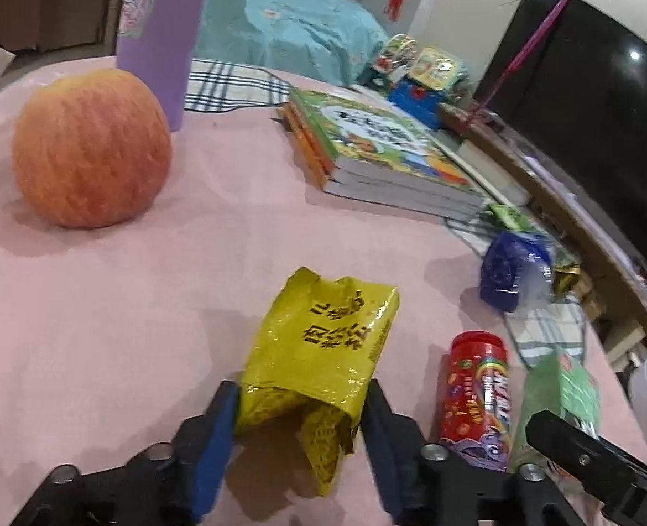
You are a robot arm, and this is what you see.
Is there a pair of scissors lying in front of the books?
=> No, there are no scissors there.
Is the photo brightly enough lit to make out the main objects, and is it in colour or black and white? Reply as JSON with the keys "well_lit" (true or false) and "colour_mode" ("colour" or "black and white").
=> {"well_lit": true, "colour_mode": "colour"}
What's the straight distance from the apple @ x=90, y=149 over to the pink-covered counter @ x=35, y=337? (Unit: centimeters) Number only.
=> 8.6
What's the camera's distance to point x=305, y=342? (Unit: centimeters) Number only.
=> 10.2
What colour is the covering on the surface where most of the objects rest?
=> Pale pink
